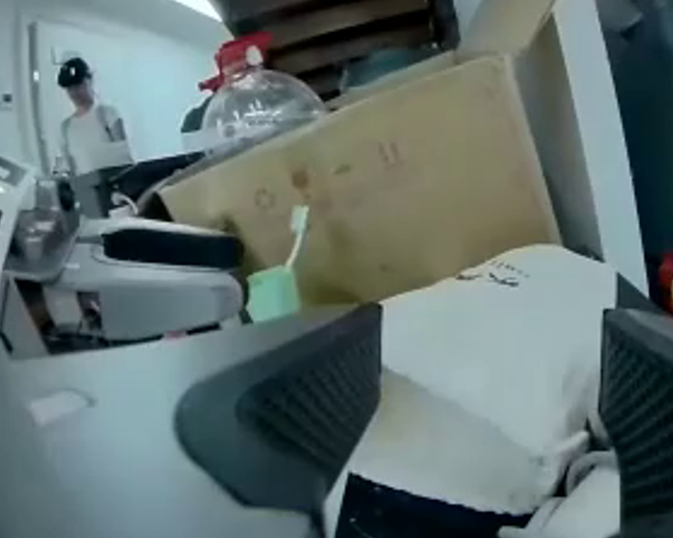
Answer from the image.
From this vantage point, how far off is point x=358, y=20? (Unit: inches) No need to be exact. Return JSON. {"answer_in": 74}
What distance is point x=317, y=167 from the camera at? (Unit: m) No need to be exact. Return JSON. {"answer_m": 0.46}
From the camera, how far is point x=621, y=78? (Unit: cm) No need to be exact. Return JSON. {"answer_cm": 58}
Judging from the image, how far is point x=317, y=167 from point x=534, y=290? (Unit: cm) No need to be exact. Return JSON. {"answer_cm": 30}
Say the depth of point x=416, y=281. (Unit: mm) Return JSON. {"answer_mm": 515}
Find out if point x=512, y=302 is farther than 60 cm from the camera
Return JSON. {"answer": false}
